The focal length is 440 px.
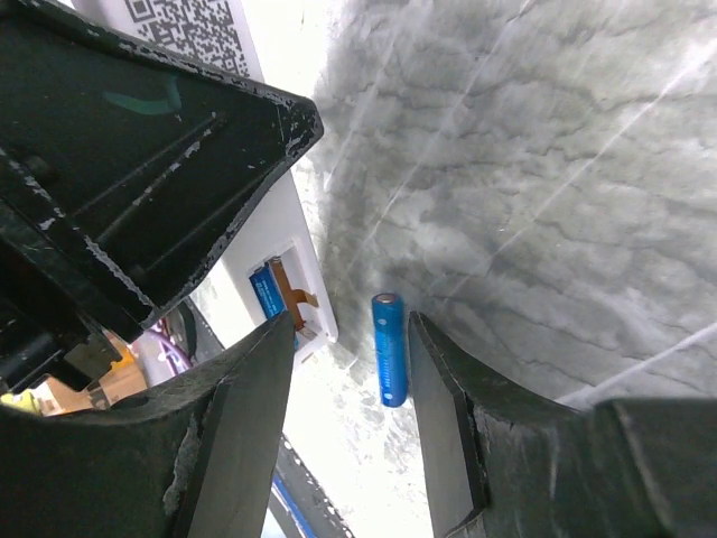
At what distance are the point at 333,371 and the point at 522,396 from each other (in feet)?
0.477

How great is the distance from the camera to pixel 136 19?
9.8cm

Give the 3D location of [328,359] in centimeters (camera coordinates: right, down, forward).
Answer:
(-1.8, 4.5, 21.3)

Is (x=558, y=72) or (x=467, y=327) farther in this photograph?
(x=467, y=327)

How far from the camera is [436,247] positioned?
13.4 cm

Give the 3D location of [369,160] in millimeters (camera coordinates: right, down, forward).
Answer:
(1, -35, 147)

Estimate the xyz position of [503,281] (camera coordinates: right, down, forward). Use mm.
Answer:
(37, 4, 118)

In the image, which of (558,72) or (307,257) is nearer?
(558,72)

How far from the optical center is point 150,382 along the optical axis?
0.773 metres

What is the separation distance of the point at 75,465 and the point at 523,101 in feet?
0.338

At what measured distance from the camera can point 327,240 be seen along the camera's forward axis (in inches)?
7.19

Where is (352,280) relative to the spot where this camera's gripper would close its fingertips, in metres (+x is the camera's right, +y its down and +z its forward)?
(0.000, -0.013, 0.027)

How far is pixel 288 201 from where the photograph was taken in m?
0.149

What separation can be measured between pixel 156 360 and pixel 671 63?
2.310 feet

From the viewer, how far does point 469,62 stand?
107mm

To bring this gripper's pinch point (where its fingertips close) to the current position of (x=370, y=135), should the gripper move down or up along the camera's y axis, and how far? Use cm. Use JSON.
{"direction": "up", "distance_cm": 6.1}

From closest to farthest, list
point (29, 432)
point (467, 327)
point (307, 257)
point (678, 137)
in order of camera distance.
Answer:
1. point (29, 432)
2. point (678, 137)
3. point (467, 327)
4. point (307, 257)

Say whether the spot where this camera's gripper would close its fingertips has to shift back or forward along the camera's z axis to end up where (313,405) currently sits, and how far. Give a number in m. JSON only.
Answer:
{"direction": "forward", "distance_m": 0.096}

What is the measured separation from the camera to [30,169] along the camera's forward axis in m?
0.080

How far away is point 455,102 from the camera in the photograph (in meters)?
0.114

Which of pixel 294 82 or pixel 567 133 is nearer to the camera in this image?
pixel 567 133

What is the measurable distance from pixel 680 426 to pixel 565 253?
7.5 cm

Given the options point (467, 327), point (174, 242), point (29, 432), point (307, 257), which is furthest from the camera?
point (307, 257)

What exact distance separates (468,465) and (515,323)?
63mm

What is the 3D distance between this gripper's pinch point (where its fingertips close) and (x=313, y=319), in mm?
38

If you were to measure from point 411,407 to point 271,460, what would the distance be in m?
0.068

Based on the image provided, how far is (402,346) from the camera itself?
159 millimetres
